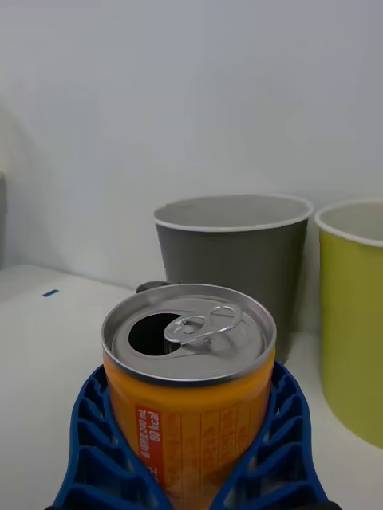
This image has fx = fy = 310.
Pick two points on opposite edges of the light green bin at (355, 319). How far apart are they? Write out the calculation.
Real span ≈ 26.4 cm
Edges: (349, 202), (349, 429)
Span in pixels = 429 − 202 = 227 px
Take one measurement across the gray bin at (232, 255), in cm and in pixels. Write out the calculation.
Real span ≈ 17.0 cm
Edges: (162, 256), (297, 280)
Span in pixels = √((297 − 162)² + (280 − 256)²) = 137 px
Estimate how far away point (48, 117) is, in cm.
67.8
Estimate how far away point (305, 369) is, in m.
0.44
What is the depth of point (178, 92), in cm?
50.1
